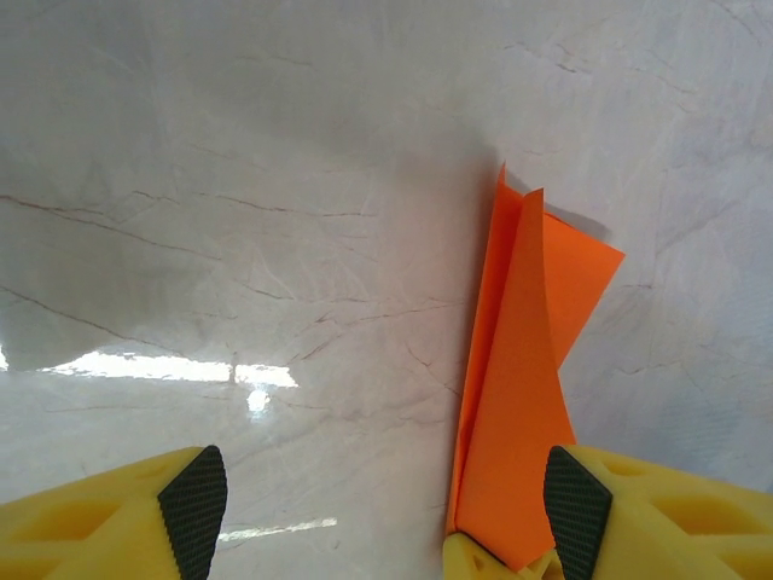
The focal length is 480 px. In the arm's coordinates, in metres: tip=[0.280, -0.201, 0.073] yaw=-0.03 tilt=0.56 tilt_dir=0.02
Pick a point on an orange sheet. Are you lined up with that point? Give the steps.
Orange sheet: pixel (573, 265)
Going straight down, the gripper lands at: (278, 347)
Error right in the image ≈ 0.121 m
Error up in the image ≈ 0.002 m
Image right, in the arm's axes = (cos(yaw), sin(yaw)) = (cos(-0.03), sin(-0.03)) = (1.000, -0.030)
Image up, in the arm's axes = (-sin(yaw), cos(yaw)) = (0.030, 1.000)
Move = error right * image right + error up * image up = 0.121 * (1.000, -0.030) + 0.002 * (0.030, 1.000) = (0.121, -0.002) m
Goal = tip + move = (0.280, -0.201) + (0.121, -0.002) = (0.401, -0.203) m
Distance to move = sqrt(0.121^2 + (-0.002)^2) = 0.121 m
Lined up (within 0.02 m)? 0.121 >= 0.02, so no
